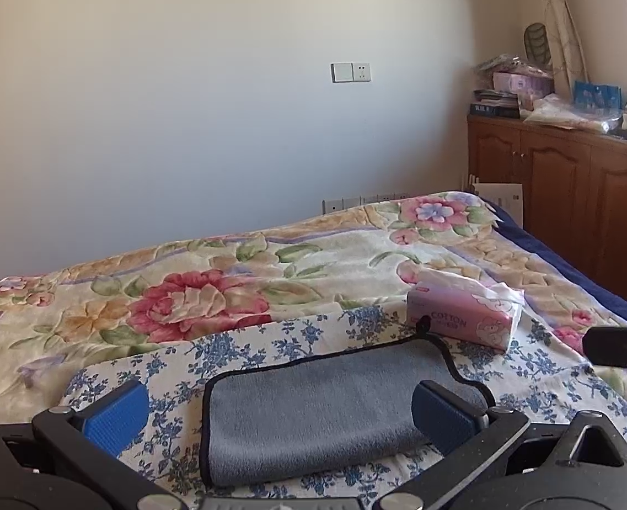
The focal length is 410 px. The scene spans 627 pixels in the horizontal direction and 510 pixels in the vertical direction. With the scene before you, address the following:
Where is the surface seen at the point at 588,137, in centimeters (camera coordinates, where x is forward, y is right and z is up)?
(113.3, 94.4, 41.8)

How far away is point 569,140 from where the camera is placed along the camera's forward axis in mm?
1232

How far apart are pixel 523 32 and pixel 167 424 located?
7.503ft

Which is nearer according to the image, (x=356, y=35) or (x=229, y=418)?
(x=229, y=418)

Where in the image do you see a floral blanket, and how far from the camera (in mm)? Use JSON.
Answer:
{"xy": [189, 287], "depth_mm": 782}

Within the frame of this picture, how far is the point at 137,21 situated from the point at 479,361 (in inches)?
64.61

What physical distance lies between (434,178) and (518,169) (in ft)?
1.444

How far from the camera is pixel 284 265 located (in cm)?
85.3

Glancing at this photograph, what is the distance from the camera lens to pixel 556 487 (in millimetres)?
57

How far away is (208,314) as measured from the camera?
2.278ft

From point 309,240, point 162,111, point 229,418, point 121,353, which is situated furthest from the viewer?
point 162,111

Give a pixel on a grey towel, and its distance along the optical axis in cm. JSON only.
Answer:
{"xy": [323, 409], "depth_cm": 41.6}

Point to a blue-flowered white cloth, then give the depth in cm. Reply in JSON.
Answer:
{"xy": [234, 348], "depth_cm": 55.3}

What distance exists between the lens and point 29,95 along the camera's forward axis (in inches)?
51.18

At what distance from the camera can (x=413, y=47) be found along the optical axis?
1652 millimetres

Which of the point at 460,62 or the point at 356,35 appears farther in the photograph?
the point at 460,62

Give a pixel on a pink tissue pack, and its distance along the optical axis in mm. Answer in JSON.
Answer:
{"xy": [466, 316], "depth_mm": 508}

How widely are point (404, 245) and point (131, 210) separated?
3.936ft

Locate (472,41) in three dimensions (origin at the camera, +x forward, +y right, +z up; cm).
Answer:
(169.4, 78.3, 104.2)

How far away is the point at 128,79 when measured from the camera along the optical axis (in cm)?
141.3

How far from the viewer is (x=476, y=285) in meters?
0.501
